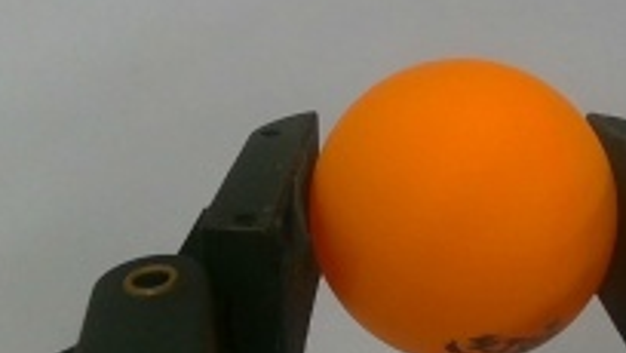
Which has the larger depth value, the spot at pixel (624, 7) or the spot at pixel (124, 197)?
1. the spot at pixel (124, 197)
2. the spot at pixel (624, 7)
2
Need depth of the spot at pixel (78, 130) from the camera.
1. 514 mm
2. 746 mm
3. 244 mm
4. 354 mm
3
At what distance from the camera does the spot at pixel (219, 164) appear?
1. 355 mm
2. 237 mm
2
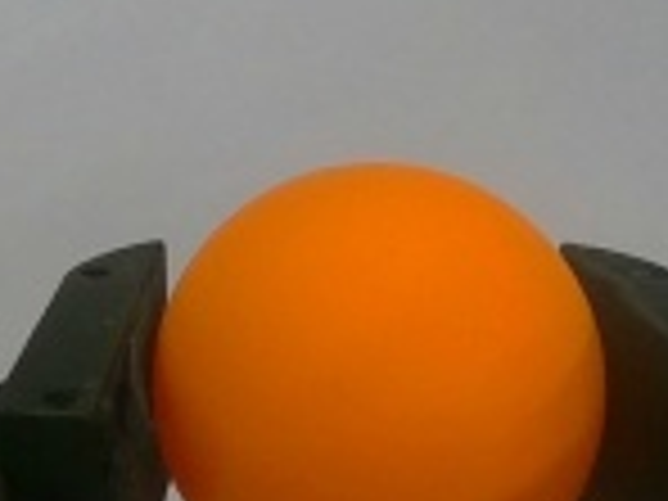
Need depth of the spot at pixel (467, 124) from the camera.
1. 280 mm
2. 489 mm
1
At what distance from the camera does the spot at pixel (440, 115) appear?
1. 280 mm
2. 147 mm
1
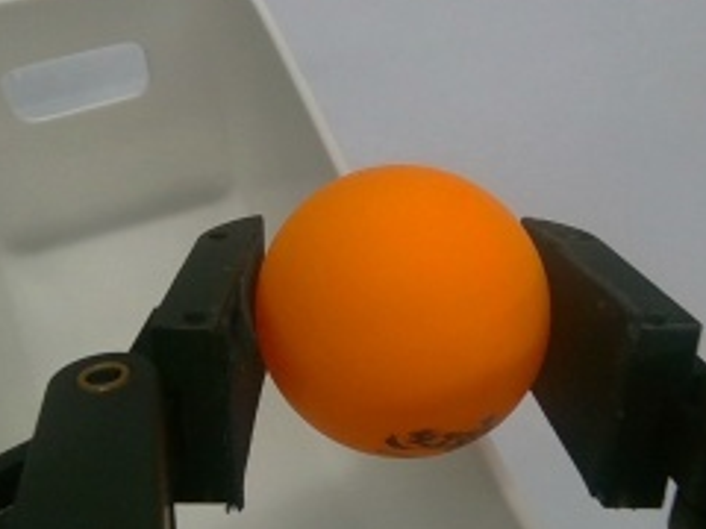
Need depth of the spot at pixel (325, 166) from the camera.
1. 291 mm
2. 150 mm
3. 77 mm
2
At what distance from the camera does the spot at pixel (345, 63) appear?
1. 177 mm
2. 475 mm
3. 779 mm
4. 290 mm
4
